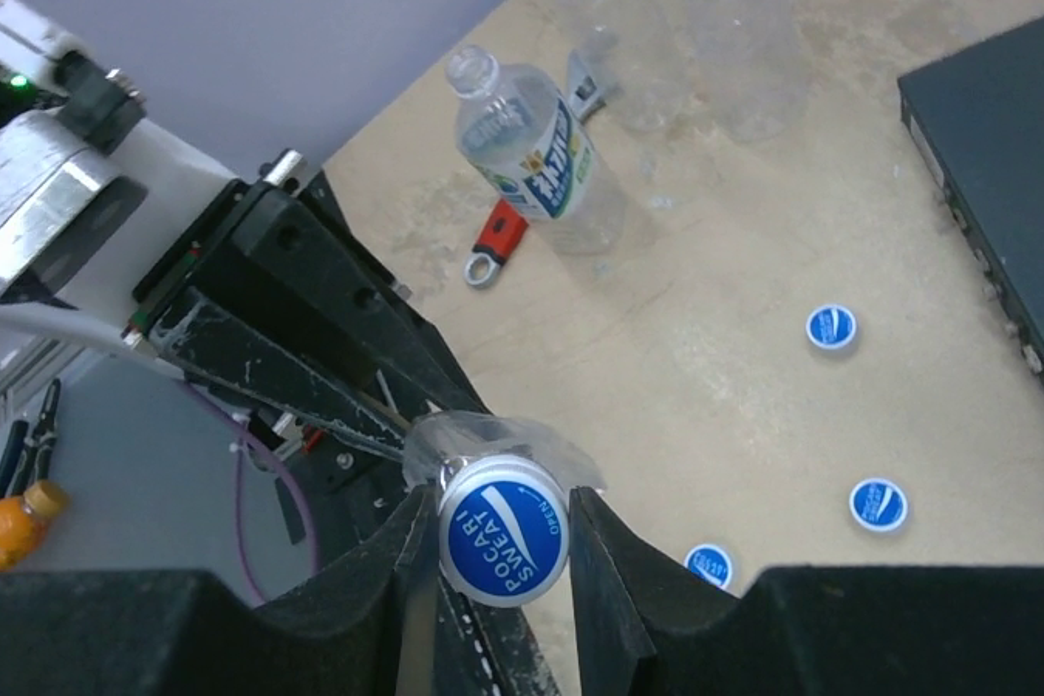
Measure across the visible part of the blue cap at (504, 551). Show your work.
Physical span ≈ 3.0 cm
Edge pixels: (504, 452), (504, 607)
Span in the image = 607 − 452 = 155 px
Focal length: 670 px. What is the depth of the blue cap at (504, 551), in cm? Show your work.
Distance from the camera = focal length × physical span / span in the image = 670 × 3.0 / 155 = 13.0 cm
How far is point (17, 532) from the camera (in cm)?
70.9
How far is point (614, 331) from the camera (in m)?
0.505
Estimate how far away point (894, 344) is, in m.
0.409
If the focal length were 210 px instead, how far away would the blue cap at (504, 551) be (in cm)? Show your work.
Distance from the camera = focal length × physical span / span in the image = 210 × 3.0 / 155 = 4.1 cm
